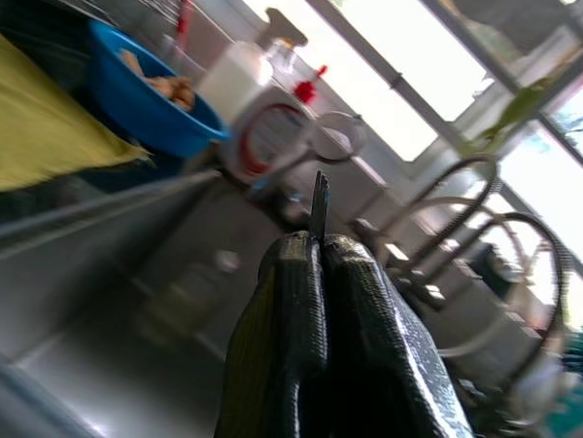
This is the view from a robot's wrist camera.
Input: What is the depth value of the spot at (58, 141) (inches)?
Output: 10.6in or so.
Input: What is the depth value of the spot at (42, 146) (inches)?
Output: 9.8in or so.
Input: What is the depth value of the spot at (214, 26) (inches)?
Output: 20.9in or so.
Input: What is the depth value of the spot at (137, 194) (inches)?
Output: 11.9in or so.
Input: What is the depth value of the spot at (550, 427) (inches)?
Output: 21.7in or so.
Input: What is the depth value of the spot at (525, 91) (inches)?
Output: 22.1in or so.
